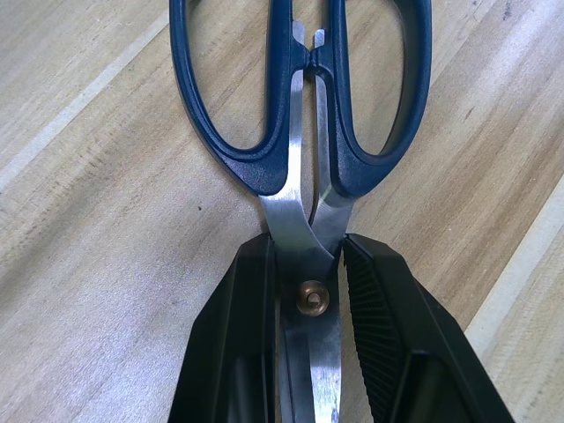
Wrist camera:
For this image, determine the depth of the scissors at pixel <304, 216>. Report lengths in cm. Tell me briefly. It's about 9.7 centimetres away.
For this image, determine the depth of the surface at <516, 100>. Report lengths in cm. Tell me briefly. It's about 12.3 centimetres away.
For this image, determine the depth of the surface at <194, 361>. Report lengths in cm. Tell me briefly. It's about 6.2 centimetres away.
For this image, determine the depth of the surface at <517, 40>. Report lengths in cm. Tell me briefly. It's about 12.6 centimetres away.
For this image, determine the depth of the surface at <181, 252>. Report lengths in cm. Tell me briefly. It's about 10.2 centimetres away.
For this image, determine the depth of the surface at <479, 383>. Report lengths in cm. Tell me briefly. It's about 5.7 centimetres away.
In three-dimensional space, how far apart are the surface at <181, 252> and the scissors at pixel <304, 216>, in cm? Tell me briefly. Roughly 3.8 centimetres in a straight line.
